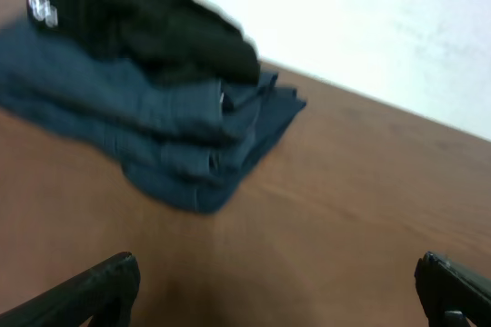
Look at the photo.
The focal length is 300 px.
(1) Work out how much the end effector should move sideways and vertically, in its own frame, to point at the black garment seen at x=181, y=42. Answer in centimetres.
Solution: left 8.8cm, up 5.4cm
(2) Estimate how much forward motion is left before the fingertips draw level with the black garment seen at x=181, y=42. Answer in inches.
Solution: 8.5in
